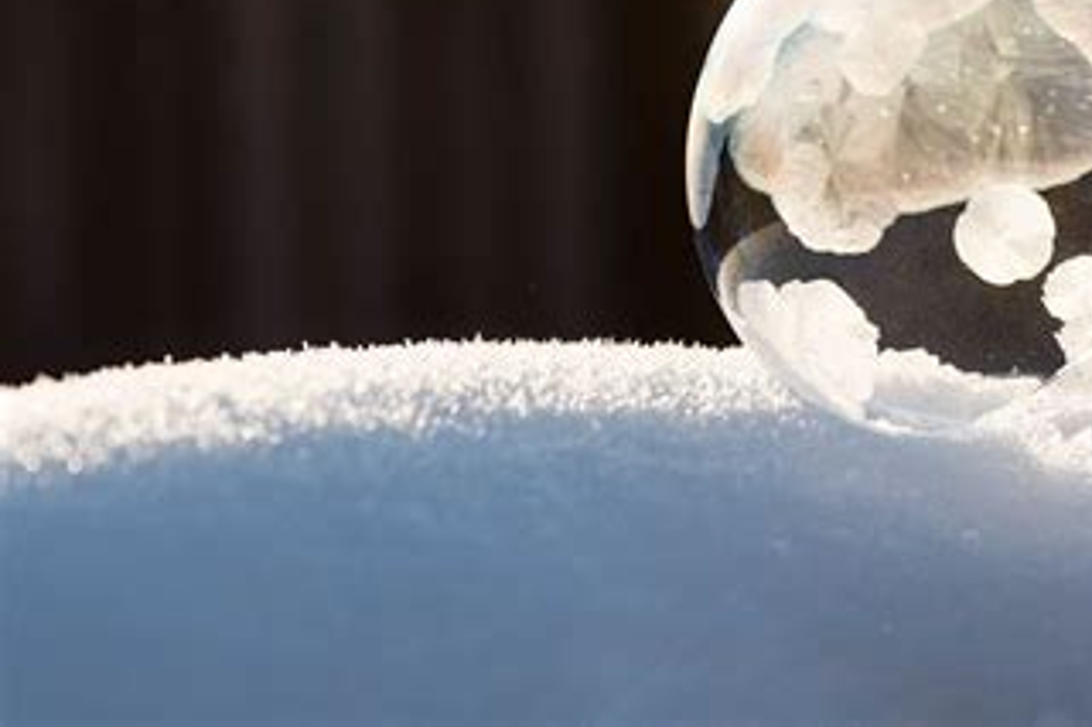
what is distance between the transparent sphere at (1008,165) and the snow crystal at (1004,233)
0.8cm
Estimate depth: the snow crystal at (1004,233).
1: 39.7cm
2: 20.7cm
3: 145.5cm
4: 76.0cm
1: 39.7cm
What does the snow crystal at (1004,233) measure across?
1.1cm
